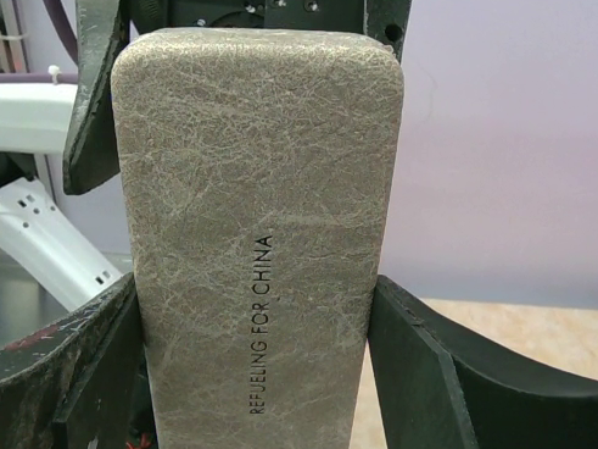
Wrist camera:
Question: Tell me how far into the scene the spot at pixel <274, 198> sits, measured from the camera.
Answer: 11.2 centimeters

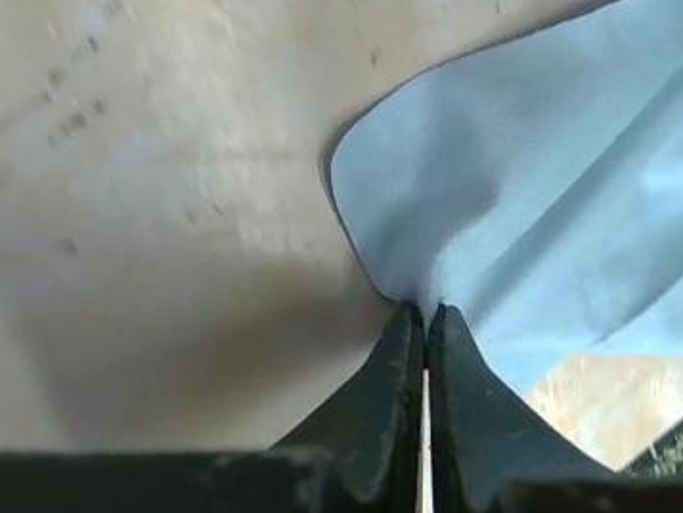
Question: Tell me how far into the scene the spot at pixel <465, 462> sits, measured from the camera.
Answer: 7.5 centimeters

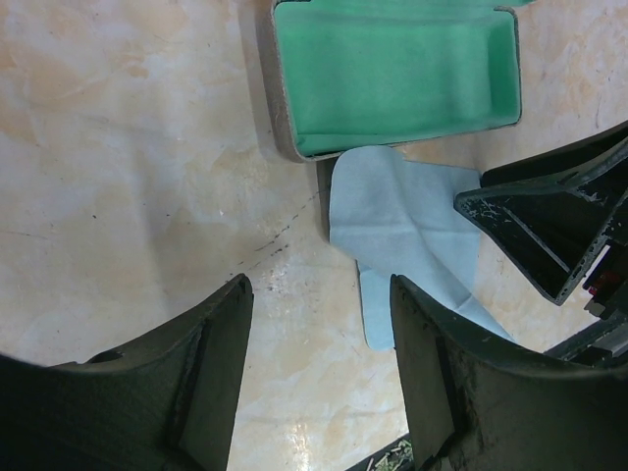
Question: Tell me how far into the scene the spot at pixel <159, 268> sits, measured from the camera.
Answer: 15.3 centimeters

